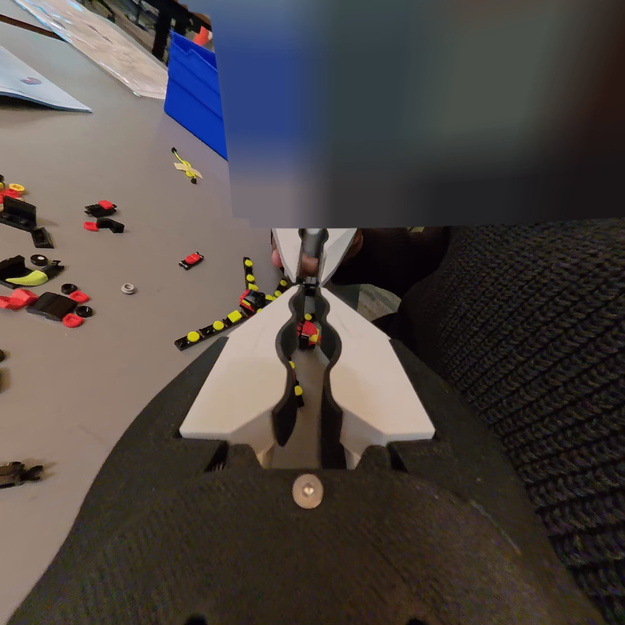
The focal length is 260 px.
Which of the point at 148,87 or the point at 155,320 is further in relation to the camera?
the point at 148,87

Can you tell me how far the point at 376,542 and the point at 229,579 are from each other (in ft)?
0.08

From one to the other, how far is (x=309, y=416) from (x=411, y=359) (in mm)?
156

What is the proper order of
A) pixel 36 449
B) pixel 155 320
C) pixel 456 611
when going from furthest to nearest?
pixel 155 320
pixel 36 449
pixel 456 611

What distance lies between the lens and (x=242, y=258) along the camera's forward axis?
0.31m

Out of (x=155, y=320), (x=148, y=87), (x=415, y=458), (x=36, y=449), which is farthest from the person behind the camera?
(x=148, y=87)

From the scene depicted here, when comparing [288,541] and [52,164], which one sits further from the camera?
[52,164]

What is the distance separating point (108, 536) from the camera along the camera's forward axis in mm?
47

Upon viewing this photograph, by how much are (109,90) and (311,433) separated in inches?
20.99

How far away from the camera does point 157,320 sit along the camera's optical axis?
0.641 feet

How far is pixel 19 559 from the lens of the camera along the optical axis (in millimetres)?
100

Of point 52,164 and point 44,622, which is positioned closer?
point 44,622

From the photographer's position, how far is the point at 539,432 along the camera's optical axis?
0.374 ft

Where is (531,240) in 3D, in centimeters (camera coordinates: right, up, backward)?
(12.5, 4.1, -14.9)

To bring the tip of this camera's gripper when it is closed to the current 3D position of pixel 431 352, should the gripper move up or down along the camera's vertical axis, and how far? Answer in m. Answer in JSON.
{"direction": "down", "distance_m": 0.044}

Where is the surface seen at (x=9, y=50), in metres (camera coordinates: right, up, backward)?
(-0.343, 0.297, -0.297)

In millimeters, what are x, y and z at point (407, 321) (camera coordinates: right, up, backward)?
(90, -9, -250)

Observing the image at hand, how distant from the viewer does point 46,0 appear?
17.38 inches

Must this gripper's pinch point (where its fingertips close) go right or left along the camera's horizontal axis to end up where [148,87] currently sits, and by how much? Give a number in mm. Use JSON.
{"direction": "left", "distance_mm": 288}

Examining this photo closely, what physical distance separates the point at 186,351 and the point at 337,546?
17.8 cm

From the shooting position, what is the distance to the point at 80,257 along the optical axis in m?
0.19

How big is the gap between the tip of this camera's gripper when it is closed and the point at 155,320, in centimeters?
12.5

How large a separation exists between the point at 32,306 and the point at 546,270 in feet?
0.92

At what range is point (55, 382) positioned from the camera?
138 mm

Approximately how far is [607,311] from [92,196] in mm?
355

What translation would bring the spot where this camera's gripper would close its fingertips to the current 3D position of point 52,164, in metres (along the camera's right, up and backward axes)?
(-0.228, 0.115, -0.078)

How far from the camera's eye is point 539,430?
0.11 m
